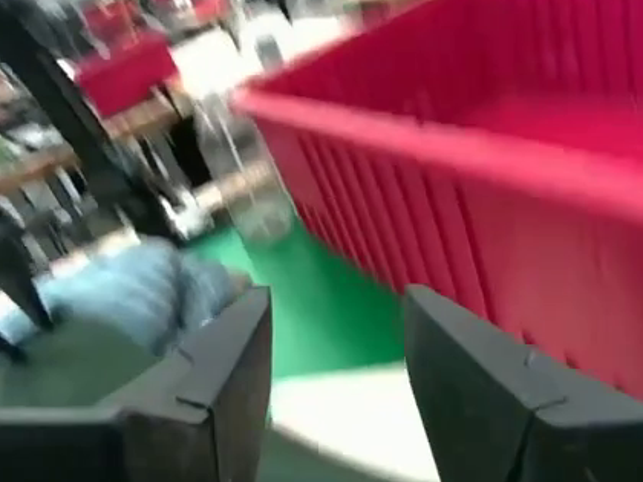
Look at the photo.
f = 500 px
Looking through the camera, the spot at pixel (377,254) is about 491mm away.
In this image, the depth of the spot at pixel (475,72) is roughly 732mm.
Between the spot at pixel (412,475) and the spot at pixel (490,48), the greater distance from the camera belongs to the spot at pixel (490,48).
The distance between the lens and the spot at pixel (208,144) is 662mm.
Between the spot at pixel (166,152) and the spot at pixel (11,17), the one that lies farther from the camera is the spot at pixel (166,152).
